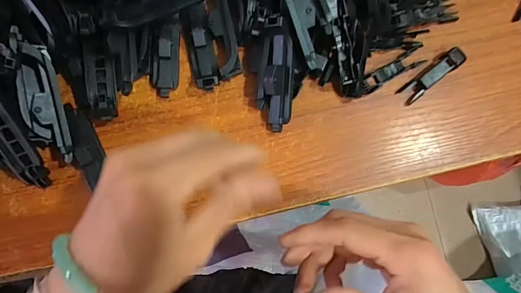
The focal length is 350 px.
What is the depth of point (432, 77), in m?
0.26
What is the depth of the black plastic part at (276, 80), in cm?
24.1
